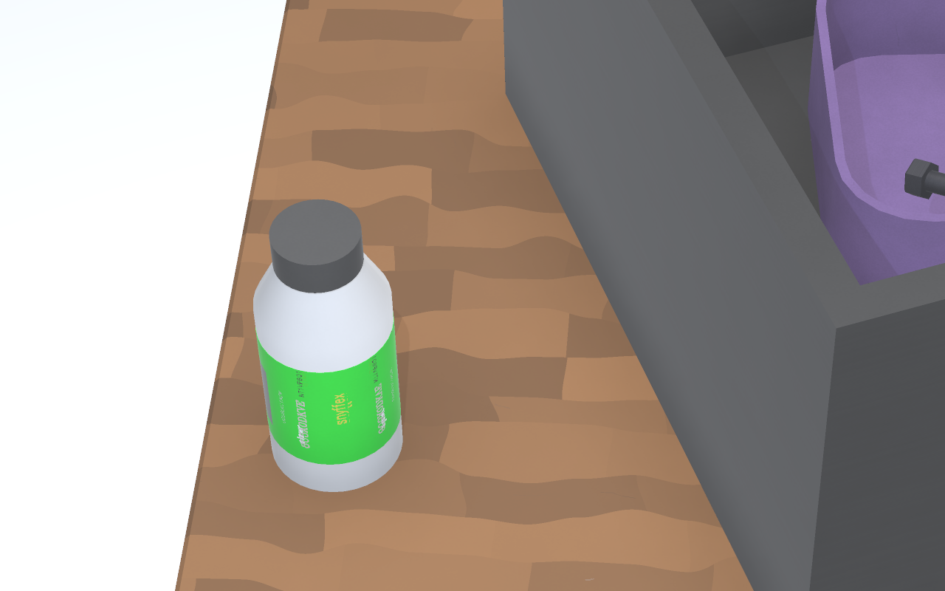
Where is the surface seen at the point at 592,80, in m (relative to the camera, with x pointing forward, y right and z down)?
(0.920, 0.042, -0.075)

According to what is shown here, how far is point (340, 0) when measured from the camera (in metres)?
1.097

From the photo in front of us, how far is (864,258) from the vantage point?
948 millimetres

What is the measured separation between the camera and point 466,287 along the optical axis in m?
0.982

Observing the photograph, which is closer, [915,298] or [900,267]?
[915,298]

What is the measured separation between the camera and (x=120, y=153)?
1921mm

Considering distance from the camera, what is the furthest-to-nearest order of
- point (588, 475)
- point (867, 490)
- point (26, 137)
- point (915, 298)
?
1. point (26, 137)
2. point (588, 475)
3. point (867, 490)
4. point (915, 298)

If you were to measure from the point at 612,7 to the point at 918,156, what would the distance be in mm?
194

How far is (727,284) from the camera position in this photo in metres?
0.824

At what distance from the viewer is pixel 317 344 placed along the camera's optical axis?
0.864m

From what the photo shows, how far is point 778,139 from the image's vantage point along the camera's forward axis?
102.7 cm

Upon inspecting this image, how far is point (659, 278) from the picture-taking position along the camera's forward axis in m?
0.899

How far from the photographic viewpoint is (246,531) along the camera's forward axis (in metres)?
0.907

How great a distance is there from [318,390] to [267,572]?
6.7 cm

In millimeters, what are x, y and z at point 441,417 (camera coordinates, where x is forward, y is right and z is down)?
(939, -11, 43)

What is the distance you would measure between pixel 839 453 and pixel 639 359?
0.186 m

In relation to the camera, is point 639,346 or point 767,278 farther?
point 639,346

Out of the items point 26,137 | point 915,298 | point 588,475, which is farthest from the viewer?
point 26,137

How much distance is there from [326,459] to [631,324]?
0.126 metres

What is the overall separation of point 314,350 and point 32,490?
880mm

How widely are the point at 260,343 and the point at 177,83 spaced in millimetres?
1113

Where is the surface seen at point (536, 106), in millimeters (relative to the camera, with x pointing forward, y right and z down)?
(1010, 24, -72)
